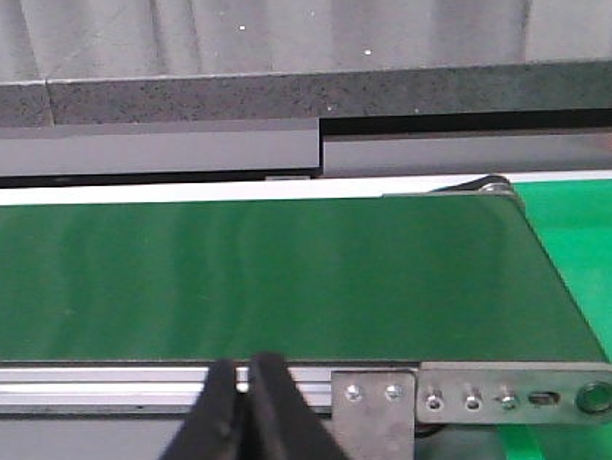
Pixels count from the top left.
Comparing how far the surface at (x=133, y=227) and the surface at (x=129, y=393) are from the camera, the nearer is the surface at (x=129, y=393).
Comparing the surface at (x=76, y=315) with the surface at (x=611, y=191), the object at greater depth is the surface at (x=611, y=191).
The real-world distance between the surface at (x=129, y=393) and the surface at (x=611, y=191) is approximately 37cm.
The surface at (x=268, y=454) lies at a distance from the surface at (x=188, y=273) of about 28cm.
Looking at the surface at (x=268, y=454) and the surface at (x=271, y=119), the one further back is the surface at (x=271, y=119).
